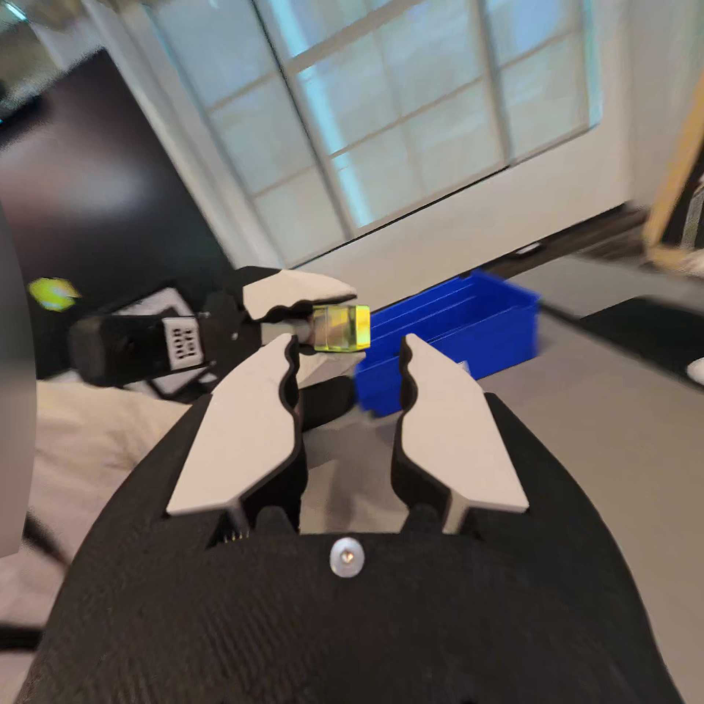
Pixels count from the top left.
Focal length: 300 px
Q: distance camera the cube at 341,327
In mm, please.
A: 162 mm.
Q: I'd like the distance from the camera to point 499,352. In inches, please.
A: Close to 17.4 in.
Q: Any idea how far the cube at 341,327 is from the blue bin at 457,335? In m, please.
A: It comes to 0.299 m.
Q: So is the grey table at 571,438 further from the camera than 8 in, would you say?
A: Yes.
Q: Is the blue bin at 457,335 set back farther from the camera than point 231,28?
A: No.
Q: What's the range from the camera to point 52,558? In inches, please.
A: Close to 10.9 in.
